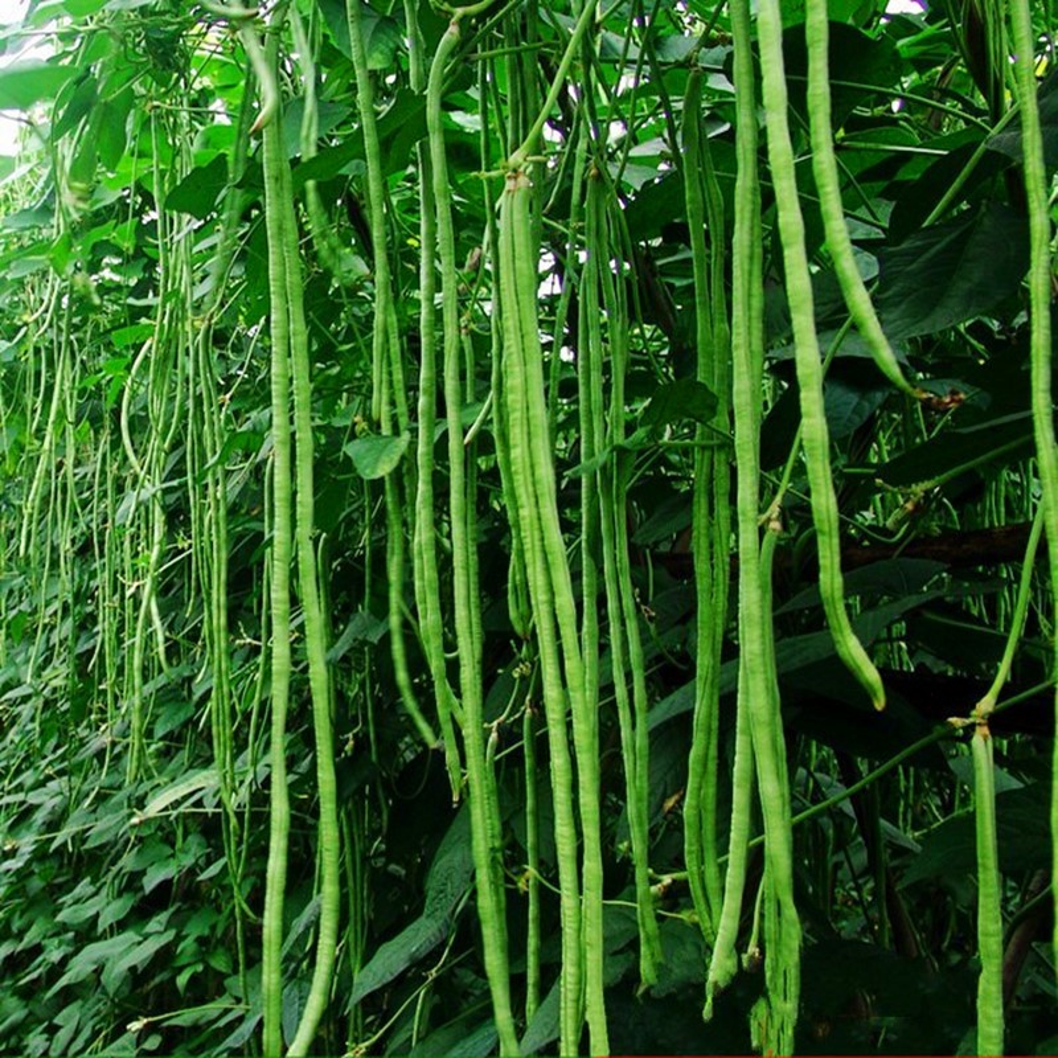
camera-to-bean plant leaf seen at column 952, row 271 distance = 0.906 m.
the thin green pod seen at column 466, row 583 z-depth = 0.831 m.
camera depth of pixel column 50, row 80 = 1.171 m.
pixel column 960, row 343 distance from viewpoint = 1.295 m.
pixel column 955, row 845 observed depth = 0.967 m.
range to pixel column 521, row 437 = 0.757 m.
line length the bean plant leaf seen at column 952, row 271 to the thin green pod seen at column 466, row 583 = 0.287 m.
